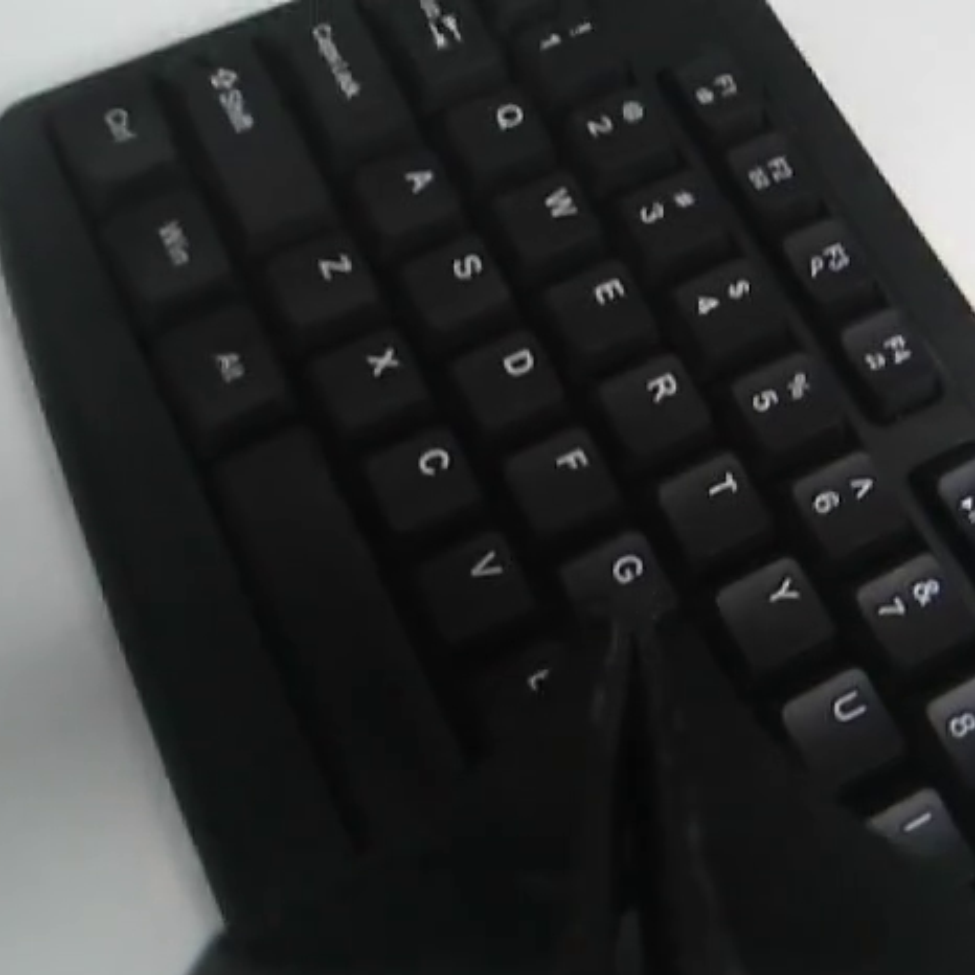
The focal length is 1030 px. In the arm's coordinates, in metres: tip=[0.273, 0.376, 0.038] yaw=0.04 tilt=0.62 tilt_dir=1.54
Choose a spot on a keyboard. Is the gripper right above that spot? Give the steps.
Keyboard: at (455, 323)
Where the gripper would land: (614, 748)
Error right in the image ≈ -0.026 m
Error up in the image ≈ 0.064 m
Image right, in the arm's axes = (cos(yaw), sin(yaw)) = (cos(0.04), sin(0.04)) = (0.999, 0.040)
Image up, in the arm's axes = (-sin(yaw), cos(yaw)) = (-0.040, 0.999)
Move = error right · image right + error up · image up = -0.026 · (0.999, 0.040) + 0.064 · (-0.040, 0.999) = (-0.029, 0.063) m
New position = tip + move = (0.273, 0.376) + (-0.029, 0.063) = (0.244, 0.439) m
Length of the move = √((-0.029)² + 0.063²) = 0.069 m
Lined up (within 0.02 m)? 0.069 ≥ 0.02, so no
